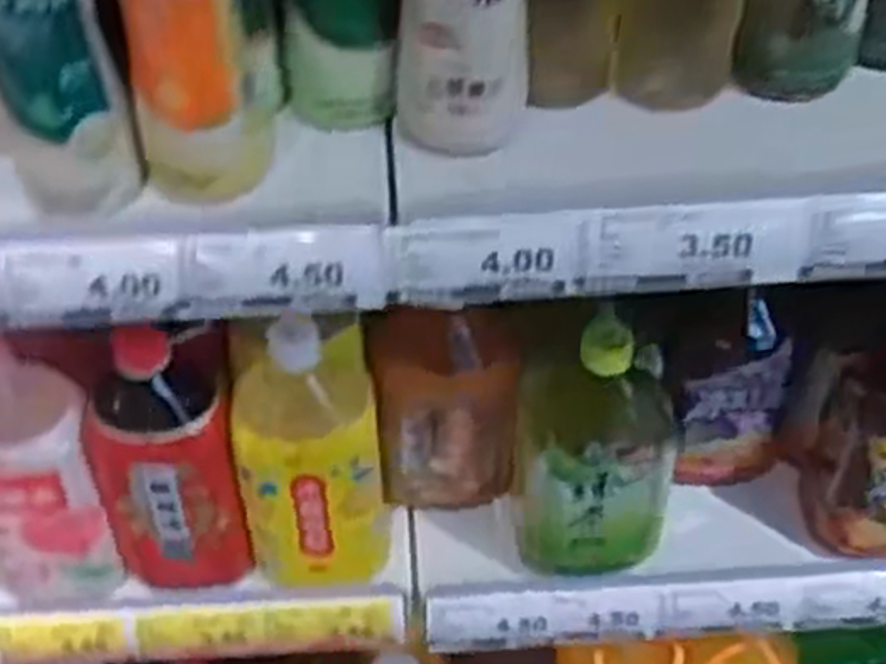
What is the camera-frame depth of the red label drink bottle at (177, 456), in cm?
79.3
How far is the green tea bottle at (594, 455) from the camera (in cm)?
78.8
